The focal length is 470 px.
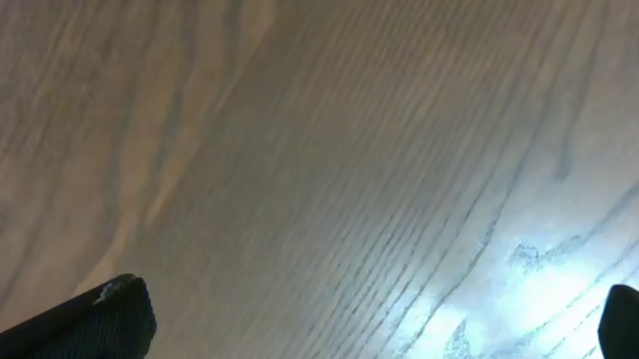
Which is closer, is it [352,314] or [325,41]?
[325,41]

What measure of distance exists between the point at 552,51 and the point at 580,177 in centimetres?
7.1

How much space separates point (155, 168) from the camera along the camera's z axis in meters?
0.262

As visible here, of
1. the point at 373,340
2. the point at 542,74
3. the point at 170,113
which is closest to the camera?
the point at 542,74

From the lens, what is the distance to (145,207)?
26.8cm

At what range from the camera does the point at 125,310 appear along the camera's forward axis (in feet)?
0.304

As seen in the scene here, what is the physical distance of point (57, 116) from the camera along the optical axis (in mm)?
260

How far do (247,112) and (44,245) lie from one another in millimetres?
136

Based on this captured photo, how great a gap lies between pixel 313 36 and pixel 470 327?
0.185 m

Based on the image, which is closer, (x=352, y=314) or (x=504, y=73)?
(x=504, y=73)

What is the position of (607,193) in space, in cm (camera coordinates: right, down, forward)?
(16.0, 0.8, 24.6)

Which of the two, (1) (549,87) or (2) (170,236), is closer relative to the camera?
(1) (549,87)

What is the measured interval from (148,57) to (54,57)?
49mm

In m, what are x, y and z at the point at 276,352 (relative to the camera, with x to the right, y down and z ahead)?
(-0.024, 0.099, 0.281)

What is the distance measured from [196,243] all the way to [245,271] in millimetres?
31

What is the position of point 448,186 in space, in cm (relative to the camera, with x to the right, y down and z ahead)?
(7.1, 0.4, 25.2)

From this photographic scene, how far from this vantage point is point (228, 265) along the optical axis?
0.271 meters

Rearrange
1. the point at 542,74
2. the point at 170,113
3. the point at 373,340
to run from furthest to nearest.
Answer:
the point at 373,340, the point at 170,113, the point at 542,74

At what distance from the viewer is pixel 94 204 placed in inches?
10.60

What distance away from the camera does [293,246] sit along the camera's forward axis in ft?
0.873

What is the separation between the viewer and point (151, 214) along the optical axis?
26.8cm

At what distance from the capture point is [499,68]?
23.6cm

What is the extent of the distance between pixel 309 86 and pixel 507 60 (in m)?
0.105
